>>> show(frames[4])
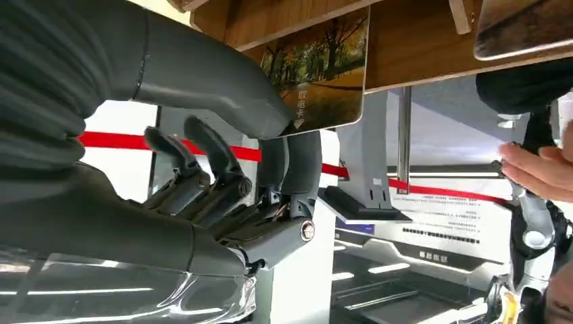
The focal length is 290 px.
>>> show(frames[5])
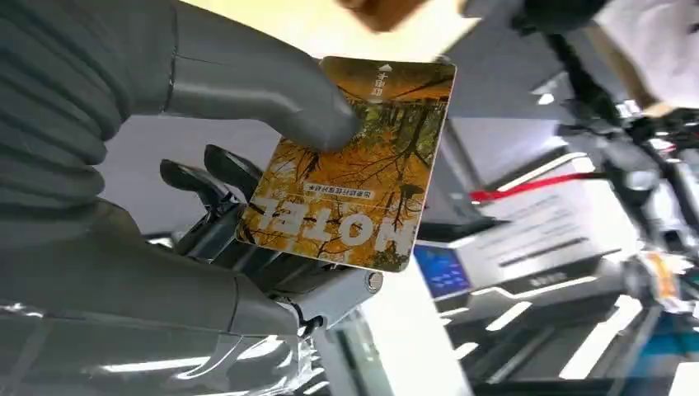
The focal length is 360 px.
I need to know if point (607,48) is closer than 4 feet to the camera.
Nope.

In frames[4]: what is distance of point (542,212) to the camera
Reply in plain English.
Approximately 4.5 feet.

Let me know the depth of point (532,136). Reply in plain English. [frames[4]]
Roughly 5.0 feet.

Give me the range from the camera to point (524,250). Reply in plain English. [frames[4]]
It's 4.8 feet away.

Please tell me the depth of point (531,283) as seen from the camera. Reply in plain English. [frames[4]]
Around 4.5 feet.

